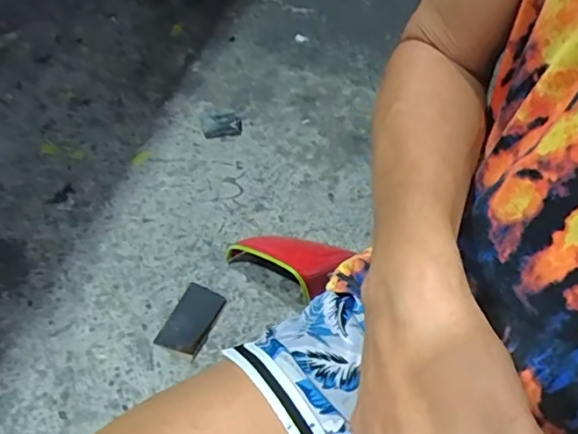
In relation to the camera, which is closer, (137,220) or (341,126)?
(137,220)

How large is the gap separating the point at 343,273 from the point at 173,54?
0.857 metres

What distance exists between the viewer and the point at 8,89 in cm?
119.8

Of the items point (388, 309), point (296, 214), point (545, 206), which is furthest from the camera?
point (296, 214)

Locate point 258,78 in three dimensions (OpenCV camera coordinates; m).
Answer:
(-0.068, -0.303, 1.172)

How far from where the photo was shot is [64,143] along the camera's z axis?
1.061 metres

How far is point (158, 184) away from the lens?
3.325 feet

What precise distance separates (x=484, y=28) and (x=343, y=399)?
0.275 meters

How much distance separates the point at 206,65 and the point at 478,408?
3.564 ft

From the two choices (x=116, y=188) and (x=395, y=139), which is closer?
(x=395, y=139)

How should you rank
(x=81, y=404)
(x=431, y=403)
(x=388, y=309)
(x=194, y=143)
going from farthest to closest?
(x=194, y=143)
(x=81, y=404)
(x=388, y=309)
(x=431, y=403)

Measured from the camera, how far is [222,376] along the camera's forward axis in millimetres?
410

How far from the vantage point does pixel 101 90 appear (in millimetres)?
1144

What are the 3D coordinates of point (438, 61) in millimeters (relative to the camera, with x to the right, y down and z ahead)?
(94, -98, 341)

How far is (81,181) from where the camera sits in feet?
3.288

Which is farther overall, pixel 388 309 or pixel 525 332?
pixel 525 332

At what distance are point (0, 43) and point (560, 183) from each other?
4.429ft

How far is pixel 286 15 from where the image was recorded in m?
1.277

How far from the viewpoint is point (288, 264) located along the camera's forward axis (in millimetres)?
789

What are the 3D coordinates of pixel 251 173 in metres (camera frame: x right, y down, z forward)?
(-0.072, -0.083, 1.013)

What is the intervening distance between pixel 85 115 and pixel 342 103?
54.2 centimetres

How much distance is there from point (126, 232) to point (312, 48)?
59.1 cm

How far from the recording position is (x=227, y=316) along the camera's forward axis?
0.848 metres
